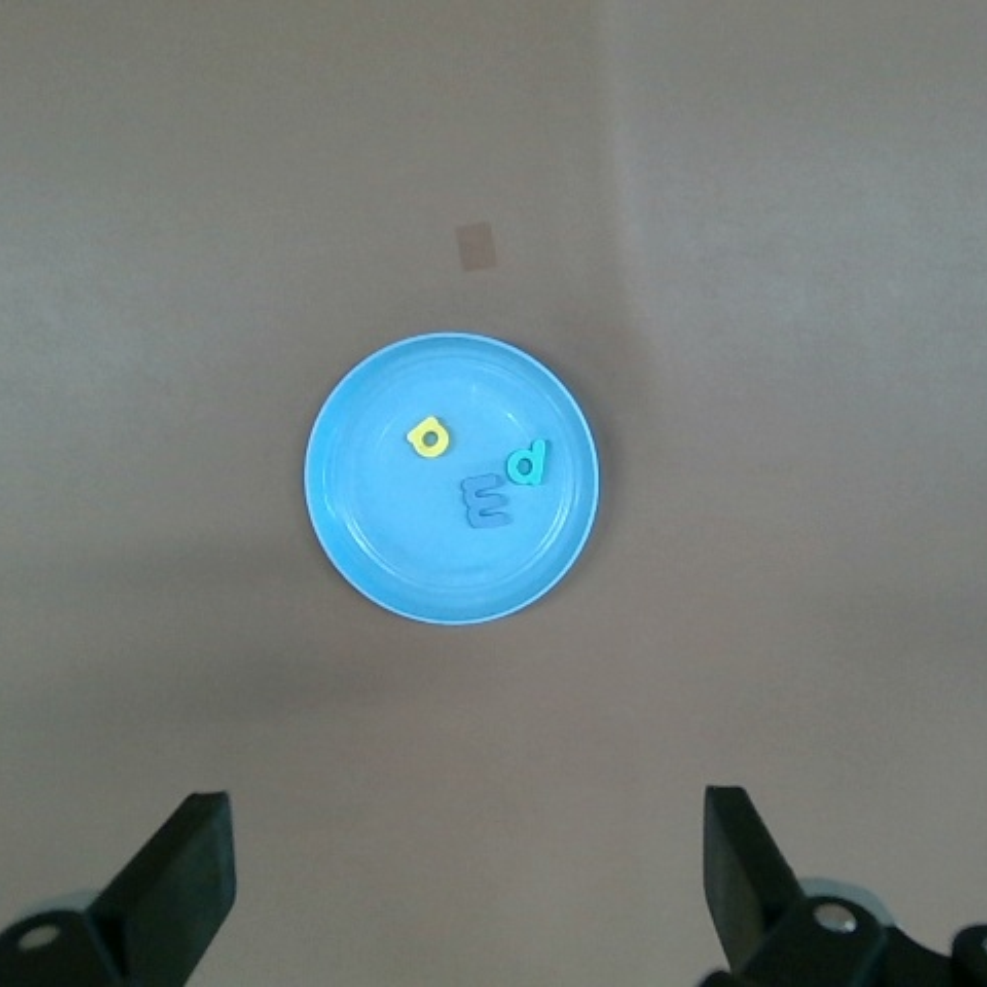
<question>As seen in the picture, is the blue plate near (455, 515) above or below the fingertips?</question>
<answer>The blue plate near (455, 515) appears above the fingertips in the picture.</answer>
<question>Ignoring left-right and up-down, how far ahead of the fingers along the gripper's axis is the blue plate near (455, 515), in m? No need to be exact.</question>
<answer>The blue plate near (455, 515): 0.40 metres.</answer>
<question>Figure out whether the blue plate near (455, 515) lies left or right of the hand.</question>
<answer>Hmm, left.</answer>
